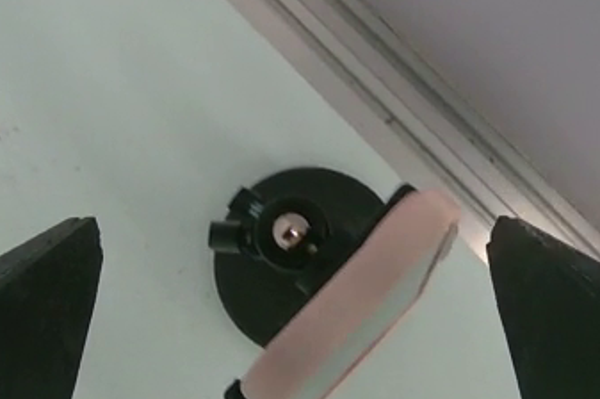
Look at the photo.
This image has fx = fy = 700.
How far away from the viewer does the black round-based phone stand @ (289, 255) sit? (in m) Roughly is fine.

0.40 m.

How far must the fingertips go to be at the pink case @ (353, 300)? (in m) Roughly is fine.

0.04 m.

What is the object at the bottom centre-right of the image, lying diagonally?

It appears to be a phone or similar flat device with a pink case or edge.

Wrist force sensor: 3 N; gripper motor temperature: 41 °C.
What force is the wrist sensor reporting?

The reading is 3 N.

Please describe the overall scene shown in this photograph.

A black stand with a round base rests on a pale surface, and a flat pink-edged object is positioned diagonally over part of it. Two dark gripper fingers are visible at the left and right edges. A pale strip with long parallel grooves runs diagonally across the upper right.

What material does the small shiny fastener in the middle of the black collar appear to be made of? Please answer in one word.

Metal

